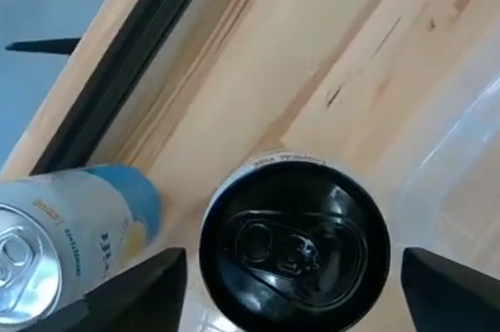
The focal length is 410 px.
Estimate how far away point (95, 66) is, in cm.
24.2
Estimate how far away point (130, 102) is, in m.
0.26
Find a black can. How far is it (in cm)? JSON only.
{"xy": [296, 250], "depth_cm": 10.9}
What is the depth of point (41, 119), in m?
0.25
